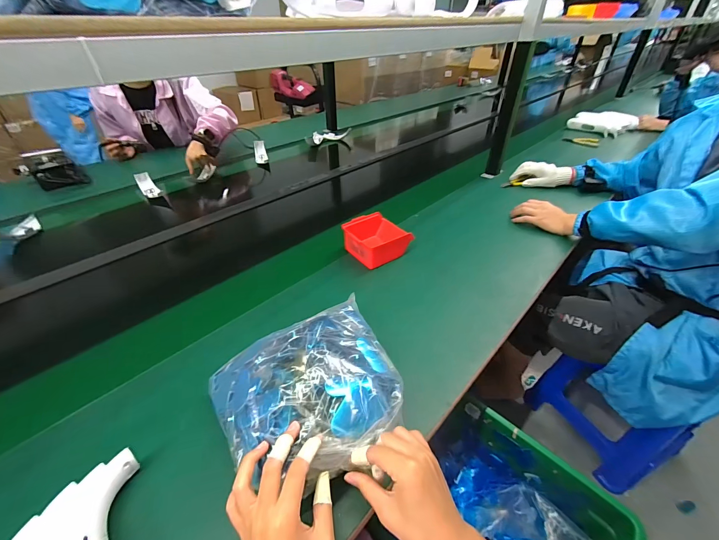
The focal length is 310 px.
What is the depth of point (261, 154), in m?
1.299
